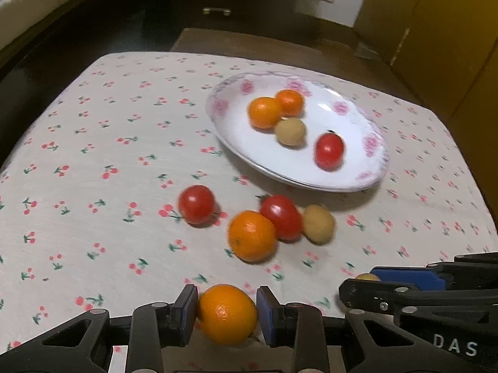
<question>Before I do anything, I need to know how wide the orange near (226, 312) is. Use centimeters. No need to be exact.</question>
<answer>Just about 3 cm.</answer>
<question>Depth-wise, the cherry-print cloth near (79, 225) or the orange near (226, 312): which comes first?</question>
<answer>That would be the orange.</answer>
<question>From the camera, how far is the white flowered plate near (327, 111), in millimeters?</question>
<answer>I'd say 309 mm.</answer>
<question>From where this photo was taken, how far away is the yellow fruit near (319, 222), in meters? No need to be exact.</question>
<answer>The yellow fruit near (319, 222) sits about 0.21 m away.</answer>
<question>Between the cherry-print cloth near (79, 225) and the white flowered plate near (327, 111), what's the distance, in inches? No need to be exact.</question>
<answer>I get 12 in.</answer>
